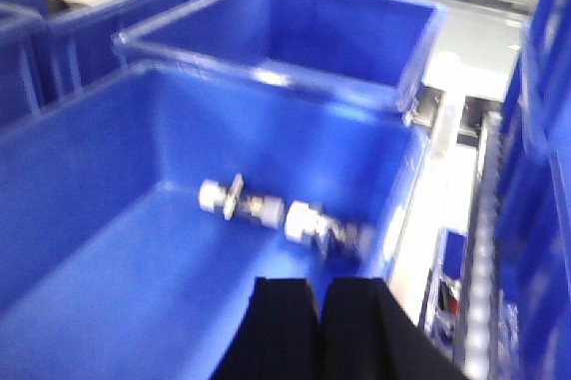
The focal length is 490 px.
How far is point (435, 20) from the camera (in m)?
0.81
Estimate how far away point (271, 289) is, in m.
0.11
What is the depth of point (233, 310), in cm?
48.7
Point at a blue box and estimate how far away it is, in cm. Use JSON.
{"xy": [342, 42], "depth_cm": 97.7}
